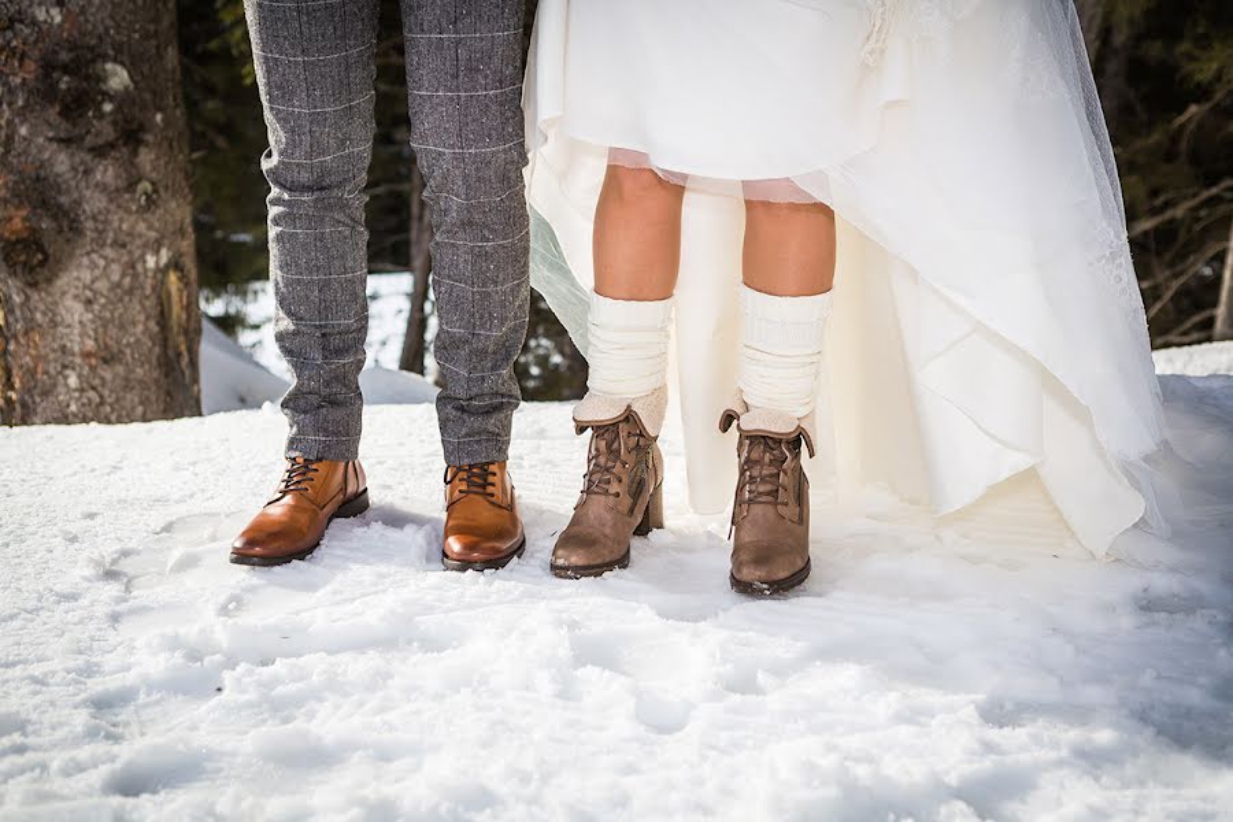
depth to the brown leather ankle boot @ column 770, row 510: 179.4 cm
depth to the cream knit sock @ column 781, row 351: 180.4 cm
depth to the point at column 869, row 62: 172.7 cm
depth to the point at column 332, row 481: 192.2 cm
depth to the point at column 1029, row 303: 175.7 cm
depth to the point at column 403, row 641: 164.9 cm
